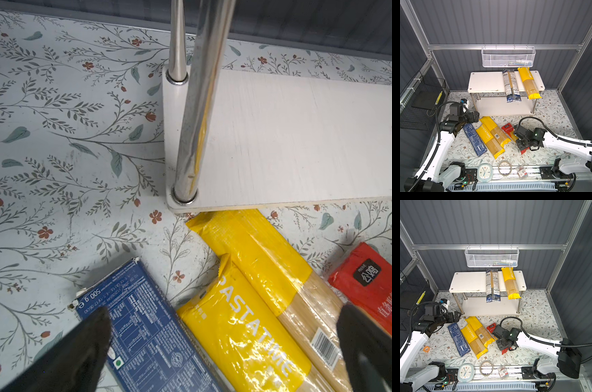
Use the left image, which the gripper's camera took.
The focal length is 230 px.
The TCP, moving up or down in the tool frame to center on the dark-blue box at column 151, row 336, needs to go 15.0 cm down.
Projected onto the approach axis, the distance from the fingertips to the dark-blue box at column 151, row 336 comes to 8.8 cm.
